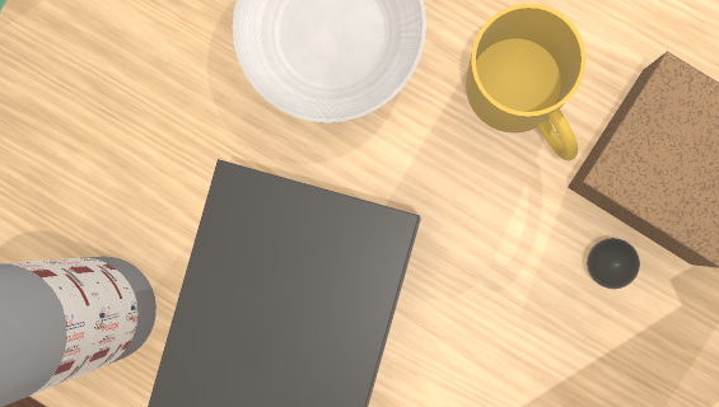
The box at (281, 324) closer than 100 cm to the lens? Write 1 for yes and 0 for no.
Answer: 1
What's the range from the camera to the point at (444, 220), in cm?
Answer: Around 61.7 cm.
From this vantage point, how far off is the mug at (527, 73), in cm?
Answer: Around 61.2 cm.
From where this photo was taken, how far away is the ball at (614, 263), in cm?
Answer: Around 56.5 cm.
